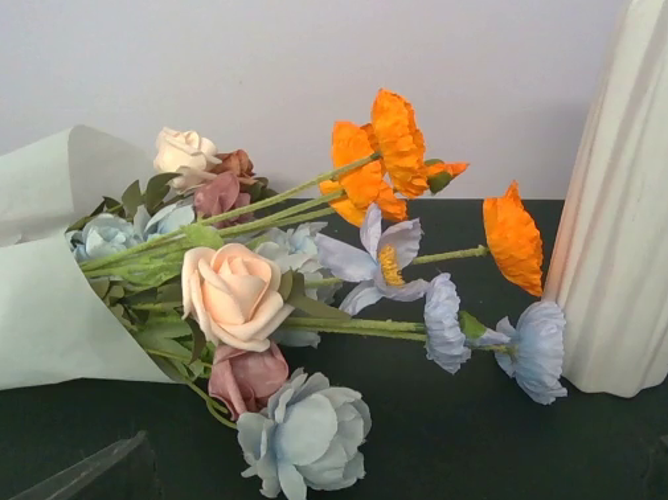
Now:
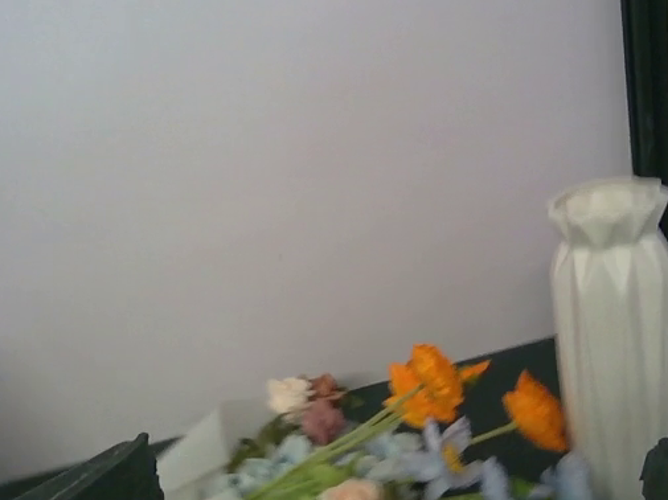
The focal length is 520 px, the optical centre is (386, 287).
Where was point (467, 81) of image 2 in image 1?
out of view
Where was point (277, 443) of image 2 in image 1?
[151, 211]
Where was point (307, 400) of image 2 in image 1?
[208, 168]
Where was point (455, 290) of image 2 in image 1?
[435, 101]
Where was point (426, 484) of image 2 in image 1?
[347, 289]
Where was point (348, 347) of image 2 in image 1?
[281, 139]
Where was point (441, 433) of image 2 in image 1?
[382, 228]
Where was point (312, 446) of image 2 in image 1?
[198, 219]
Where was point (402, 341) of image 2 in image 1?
hidden
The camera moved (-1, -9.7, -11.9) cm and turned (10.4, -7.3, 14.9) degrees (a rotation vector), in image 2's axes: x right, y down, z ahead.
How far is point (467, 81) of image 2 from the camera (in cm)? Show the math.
Match in image 1: out of view, so can't triangulate
Depth ≈ 50.4 cm
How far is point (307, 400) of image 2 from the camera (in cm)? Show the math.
Match in image 1: (208, 168)
Lens distortion: small
Without the rotation = (208, 168) rotated by (-10.4, 7.3, -14.9) degrees = (270, 304)
Shift in y = 304 - 400 = -96 px
Pixels from centre = 304 - 287 = 17 px
Depth = (focal length * move down - pixels from centre * move ahead) / shift = (520 * (-9.7) - 17 * (-11.9)) / (-96) = (-5044 - (-202.3)) / (-96) = -4841.7 / (-96) = 50.4 cm
